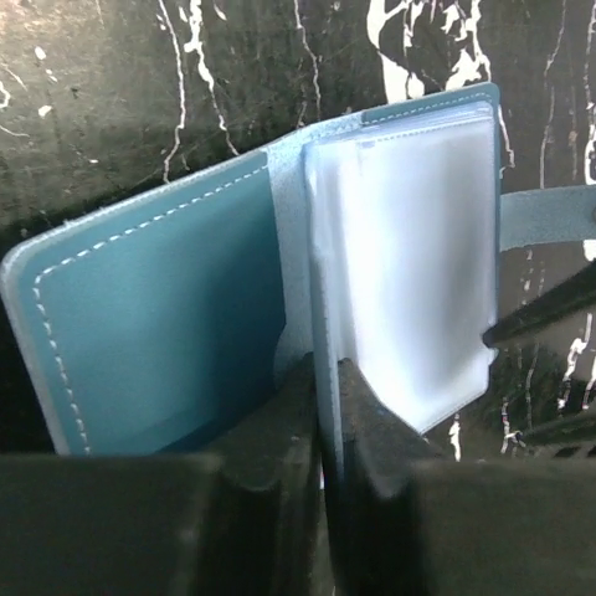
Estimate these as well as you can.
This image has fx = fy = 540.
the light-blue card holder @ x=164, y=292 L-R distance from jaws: 3.1 centimetres to the left
